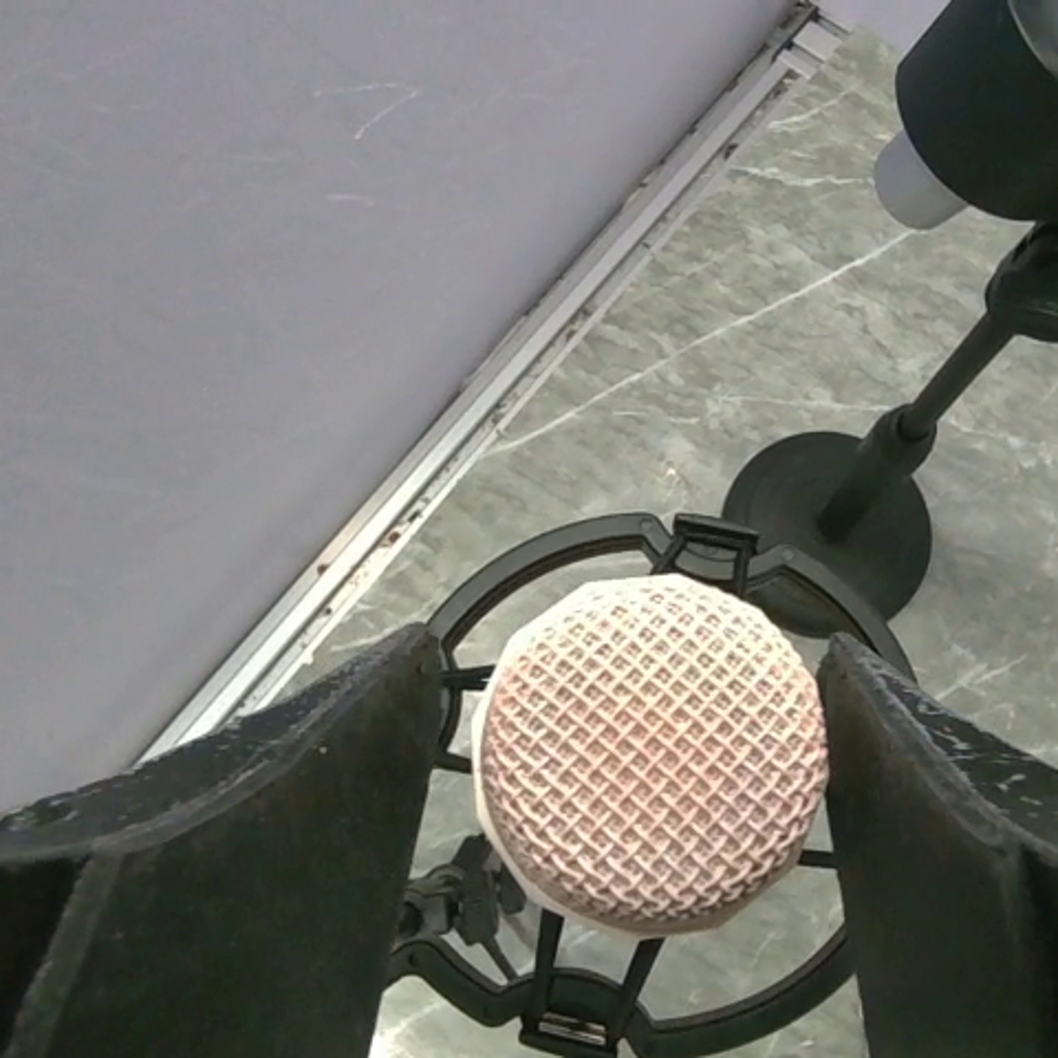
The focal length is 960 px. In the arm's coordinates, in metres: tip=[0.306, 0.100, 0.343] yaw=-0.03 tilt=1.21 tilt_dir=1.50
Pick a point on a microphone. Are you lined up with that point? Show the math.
Microphone: at (649, 750)
Going straight down, the gripper lands at: (626, 646)
Offset right in the picture ~ 0.002 m
Offset up in the picture ~ -0.019 m
Picture right, in the arm's axes = (cos(yaw), sin(yaw)) = (cos(-0.03), sin(-0.03)) = (1.000, -0.030)
Picture up, in the arm's axes = (-sin(yaw), cos(yaw)) = (0.030, 1.000)
Move = offset right * picture right + offset up * picture up = 0.002 * (1.000, -0.030) + (-0.019) * (0.030, 1.000) = (0.001, -0.019) m
New position = tip + move = (0.306, 0.100) + (0.001, -0.019) = (0.307, 0.081) m
Distance to move = sqrt(0.001**2 + (-0.019)**2) = 0.019 m
Lined up (within 0.02 m)? 0.019 < 0.02, so yes
